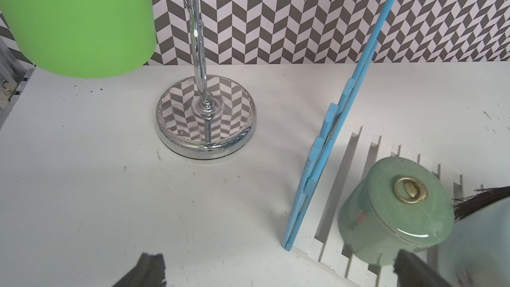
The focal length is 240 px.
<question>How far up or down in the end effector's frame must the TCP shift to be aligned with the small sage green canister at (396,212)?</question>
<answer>7.8 centimeters down.</answer>
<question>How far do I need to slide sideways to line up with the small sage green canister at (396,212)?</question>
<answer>11.6 centimeters to the right.</answer>
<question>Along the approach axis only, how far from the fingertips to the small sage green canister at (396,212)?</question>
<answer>Around 9.9 centimeters.</answer>
